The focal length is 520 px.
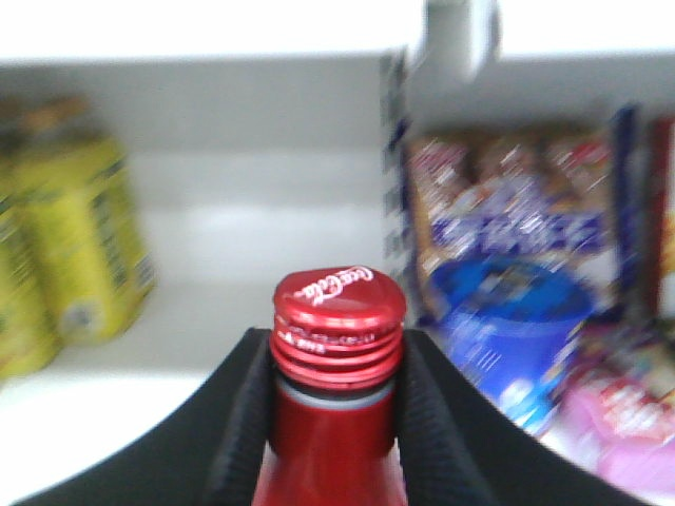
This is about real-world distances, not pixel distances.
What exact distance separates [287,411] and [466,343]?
27.8 cm

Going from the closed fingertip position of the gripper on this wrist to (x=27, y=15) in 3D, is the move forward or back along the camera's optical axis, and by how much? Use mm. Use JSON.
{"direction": "forward", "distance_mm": 70}

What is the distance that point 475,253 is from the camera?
451 mm

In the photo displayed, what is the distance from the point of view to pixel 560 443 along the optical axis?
342mm

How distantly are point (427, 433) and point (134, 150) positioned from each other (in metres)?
0.532

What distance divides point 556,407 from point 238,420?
340 millimetres

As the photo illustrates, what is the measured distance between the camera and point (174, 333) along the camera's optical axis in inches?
18.79

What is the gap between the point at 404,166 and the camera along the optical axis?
1.551 feet

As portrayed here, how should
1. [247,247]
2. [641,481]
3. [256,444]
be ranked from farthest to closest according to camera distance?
[247,247]
[641,481]
[256,444]

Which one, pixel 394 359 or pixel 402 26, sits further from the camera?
pixel 402 26

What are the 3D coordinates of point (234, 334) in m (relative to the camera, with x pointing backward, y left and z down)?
(-0.474, 0.095, 0.089)

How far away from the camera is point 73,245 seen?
0.451 m

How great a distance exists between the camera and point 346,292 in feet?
0.336

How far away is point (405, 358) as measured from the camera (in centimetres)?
9.6

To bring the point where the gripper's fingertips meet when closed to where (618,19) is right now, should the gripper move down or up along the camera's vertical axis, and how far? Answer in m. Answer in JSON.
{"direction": "up", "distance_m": 0.104}

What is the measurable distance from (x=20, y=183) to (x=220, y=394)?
415 millimetres

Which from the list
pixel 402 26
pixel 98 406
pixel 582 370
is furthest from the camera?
pixel 98 406

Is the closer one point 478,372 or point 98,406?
point 478,372

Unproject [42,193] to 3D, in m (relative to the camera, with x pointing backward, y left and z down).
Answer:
(-0.431, 0.243, -0.036)

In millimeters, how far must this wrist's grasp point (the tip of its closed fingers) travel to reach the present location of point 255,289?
435

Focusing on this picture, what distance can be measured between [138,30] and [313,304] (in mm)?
145

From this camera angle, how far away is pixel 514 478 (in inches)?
2.46

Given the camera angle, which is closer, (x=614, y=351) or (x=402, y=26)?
(x=402, y=26)

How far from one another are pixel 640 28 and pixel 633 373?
259mm

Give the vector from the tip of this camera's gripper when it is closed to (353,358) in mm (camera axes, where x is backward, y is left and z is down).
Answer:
(35, -2, -10)

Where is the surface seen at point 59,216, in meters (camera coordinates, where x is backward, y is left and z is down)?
(-0.441, 0.235, -0.017)

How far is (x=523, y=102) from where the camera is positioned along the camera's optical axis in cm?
47.7
